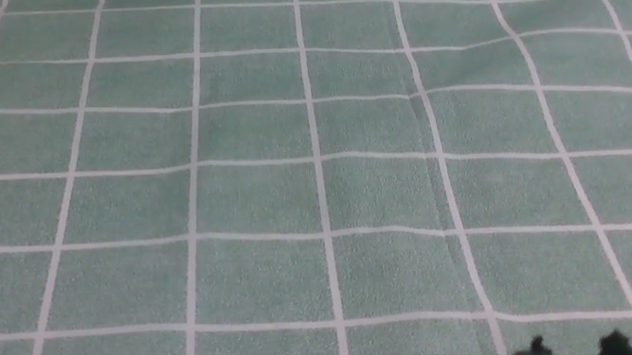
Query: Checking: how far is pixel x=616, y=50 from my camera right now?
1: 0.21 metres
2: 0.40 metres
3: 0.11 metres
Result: 2
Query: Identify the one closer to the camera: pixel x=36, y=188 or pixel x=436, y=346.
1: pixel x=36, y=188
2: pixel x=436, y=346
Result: 2
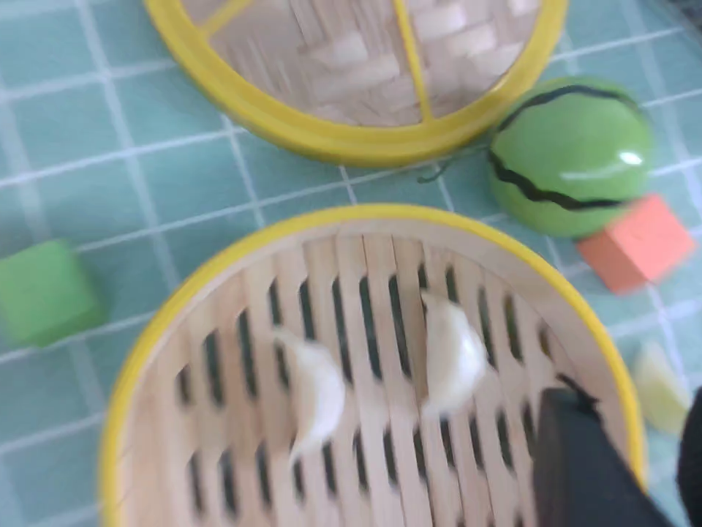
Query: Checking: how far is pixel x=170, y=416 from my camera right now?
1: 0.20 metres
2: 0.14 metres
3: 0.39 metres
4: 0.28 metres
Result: 4
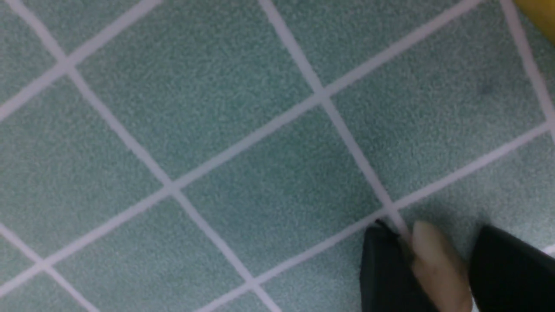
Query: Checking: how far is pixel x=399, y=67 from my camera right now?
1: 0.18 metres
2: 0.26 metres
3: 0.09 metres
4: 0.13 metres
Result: 3
